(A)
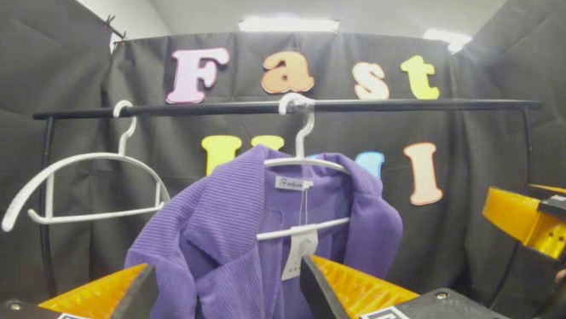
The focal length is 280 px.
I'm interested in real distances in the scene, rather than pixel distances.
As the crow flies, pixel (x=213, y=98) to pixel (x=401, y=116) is 825 mm.
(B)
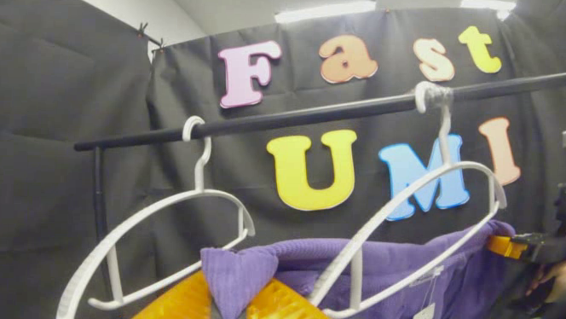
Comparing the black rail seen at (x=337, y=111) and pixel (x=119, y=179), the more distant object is pixel (x=119, y=179).
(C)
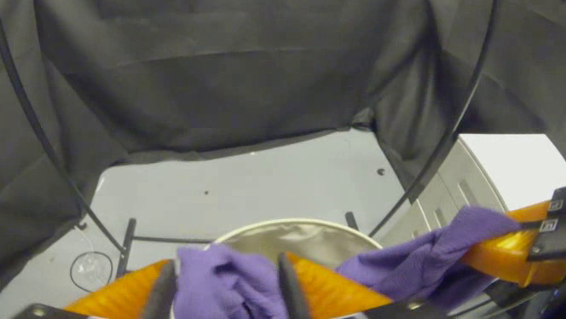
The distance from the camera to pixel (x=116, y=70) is 810 mm.
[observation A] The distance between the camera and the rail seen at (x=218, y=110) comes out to 372 mm.
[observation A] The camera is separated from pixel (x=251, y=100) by 1159 mm.
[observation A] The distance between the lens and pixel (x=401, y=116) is 1040 mm.
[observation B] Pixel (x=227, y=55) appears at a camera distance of 1132 mm.
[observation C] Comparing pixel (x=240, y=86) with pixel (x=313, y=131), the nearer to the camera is pixel (x=240, y=86).
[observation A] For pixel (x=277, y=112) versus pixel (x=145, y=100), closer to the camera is pixel (x=277, y=112).
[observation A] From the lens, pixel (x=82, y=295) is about 82 mm away.
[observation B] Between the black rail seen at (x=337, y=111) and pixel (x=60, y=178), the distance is 875 mm.
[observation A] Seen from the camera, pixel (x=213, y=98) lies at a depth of 1158 mm.
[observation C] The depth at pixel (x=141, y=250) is 916 mm.
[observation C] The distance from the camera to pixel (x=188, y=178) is 1146 mm.
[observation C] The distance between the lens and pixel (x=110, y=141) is 1062 mm.
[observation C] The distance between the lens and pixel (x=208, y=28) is 807 mm.
